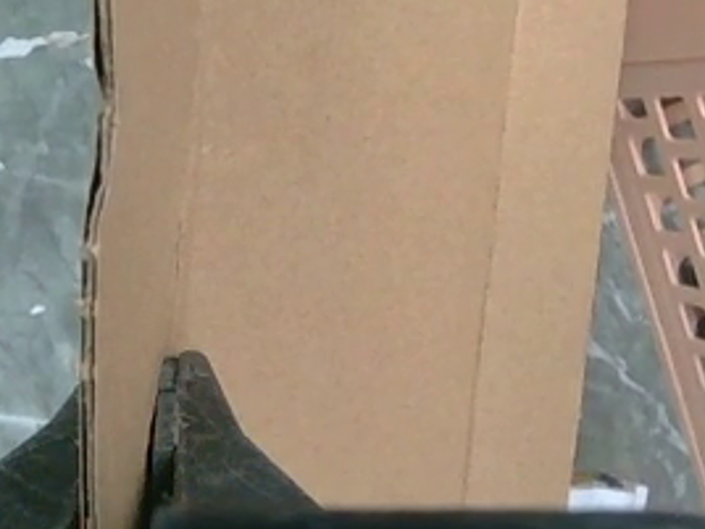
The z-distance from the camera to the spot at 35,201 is 0.321 m.
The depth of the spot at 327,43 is 0.179 m.
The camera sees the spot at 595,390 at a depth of 0.398 m.
